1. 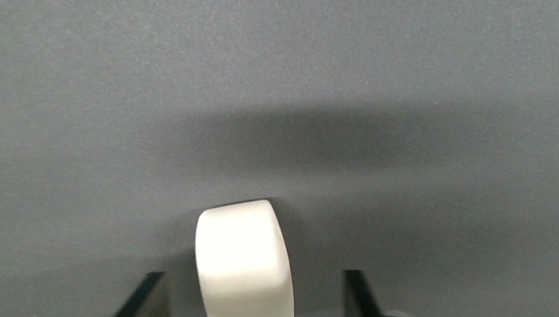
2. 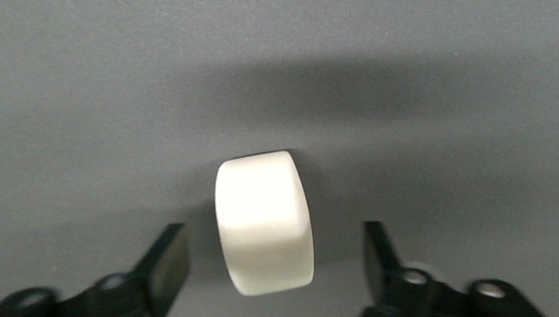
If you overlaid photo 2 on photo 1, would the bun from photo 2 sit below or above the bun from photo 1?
above
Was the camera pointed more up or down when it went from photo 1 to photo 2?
down
